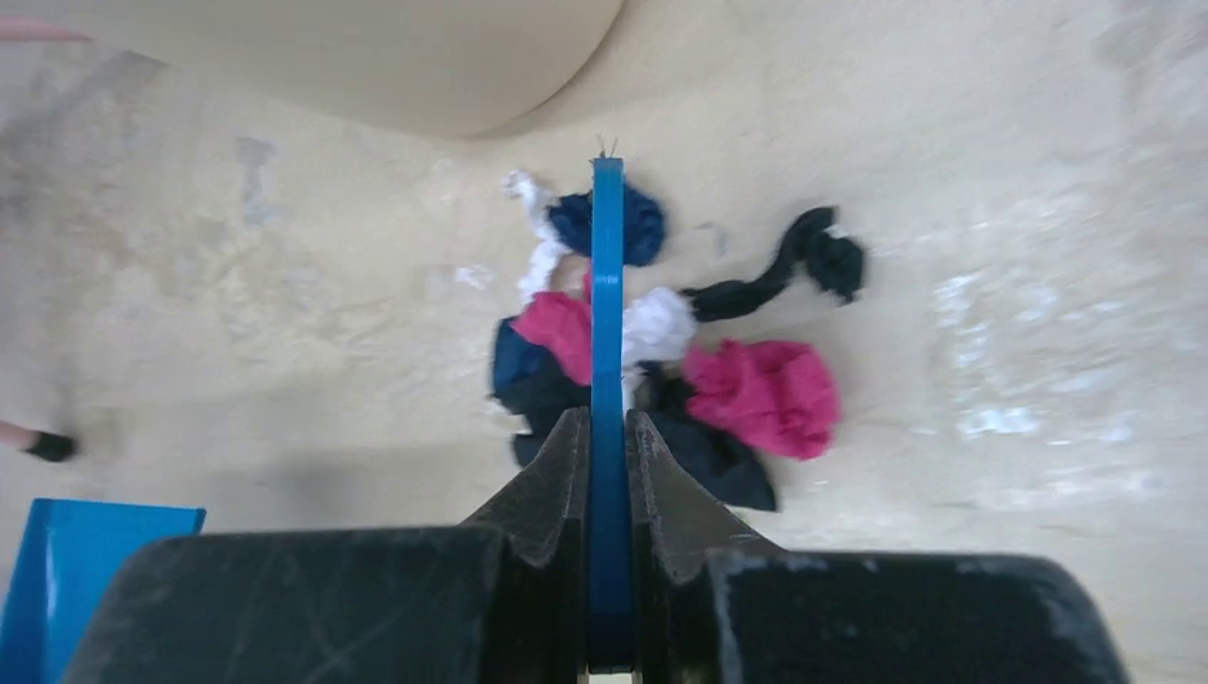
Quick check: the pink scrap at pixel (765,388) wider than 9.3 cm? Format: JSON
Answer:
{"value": false}
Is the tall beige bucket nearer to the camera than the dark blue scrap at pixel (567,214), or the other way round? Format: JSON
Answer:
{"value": "tall beige bucket"}
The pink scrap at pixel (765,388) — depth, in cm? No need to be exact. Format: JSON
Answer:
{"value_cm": 27}
